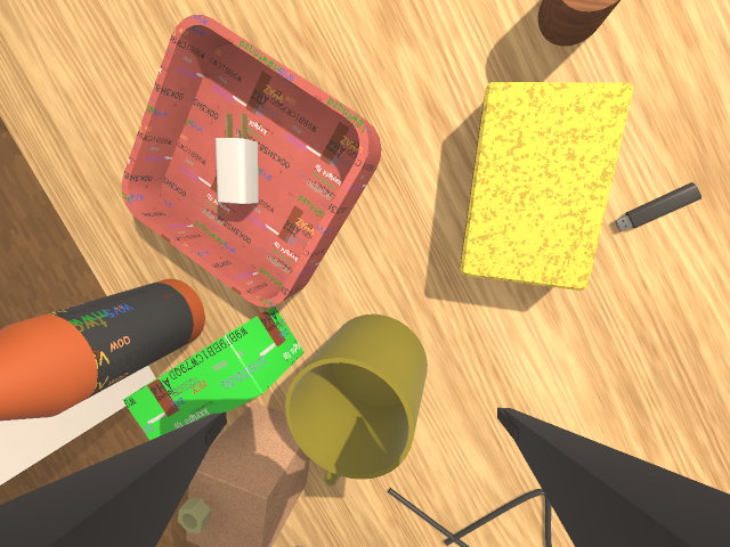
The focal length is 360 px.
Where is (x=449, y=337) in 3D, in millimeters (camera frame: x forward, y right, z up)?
(277, 65, -50)

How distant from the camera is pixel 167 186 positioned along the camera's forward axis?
12.22 inches

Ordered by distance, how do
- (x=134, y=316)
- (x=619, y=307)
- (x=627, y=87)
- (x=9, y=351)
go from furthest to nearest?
(x=134, y=316) → (x=619, y=307) → (x=9, y=351) → (x=627, y=87)

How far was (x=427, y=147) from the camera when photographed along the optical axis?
252 mm

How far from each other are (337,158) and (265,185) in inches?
2.50

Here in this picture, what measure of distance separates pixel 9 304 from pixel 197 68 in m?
1.822

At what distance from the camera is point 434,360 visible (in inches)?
11.18

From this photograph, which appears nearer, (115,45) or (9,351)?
(9,351)

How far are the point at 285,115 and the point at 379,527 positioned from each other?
1.201 feet

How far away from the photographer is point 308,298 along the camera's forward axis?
0.988ft

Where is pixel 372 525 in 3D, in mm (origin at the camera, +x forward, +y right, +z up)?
(335, 7, -235)

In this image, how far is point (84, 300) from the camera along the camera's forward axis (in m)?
1.363

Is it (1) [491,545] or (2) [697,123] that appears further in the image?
(1) [491,545]

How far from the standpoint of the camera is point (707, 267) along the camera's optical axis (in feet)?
0.734

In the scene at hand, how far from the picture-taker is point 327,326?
0.991ft

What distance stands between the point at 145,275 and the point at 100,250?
54mm

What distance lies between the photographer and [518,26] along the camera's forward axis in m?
0.223

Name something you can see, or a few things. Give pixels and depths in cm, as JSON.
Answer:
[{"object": "charger", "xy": [236, 165], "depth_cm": 26.3}, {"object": "plug", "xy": [659, 206], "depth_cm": 21.8}, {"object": "tray", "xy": [286, 162], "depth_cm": 27.7}, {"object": "mug", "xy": [357, 400], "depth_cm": 30.4}, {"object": "nut", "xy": [197, 511], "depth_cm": 25.4}, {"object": "sponge", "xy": [542, 180], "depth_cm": 20.2}]
